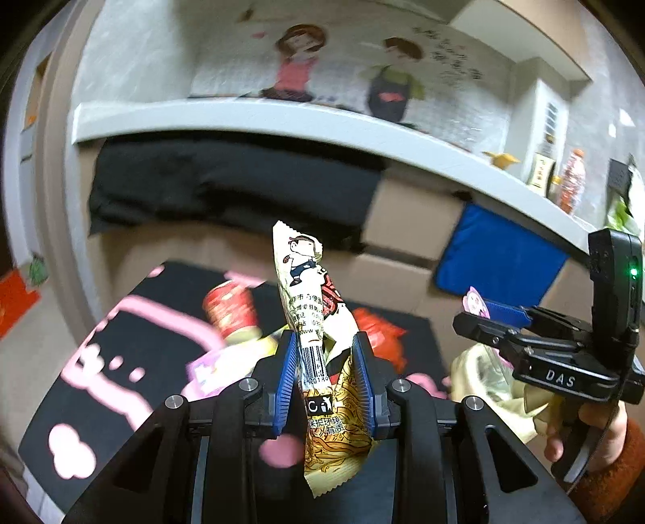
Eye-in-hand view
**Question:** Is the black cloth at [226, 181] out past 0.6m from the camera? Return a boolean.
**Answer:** false

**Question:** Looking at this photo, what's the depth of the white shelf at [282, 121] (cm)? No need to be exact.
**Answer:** around 33cm

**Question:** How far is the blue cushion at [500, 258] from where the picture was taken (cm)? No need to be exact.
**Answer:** around 42cm

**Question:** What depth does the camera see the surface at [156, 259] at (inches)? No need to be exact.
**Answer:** around 19in

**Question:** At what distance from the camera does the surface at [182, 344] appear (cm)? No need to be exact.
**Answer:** around 31cm

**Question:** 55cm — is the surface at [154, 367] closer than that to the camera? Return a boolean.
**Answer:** true

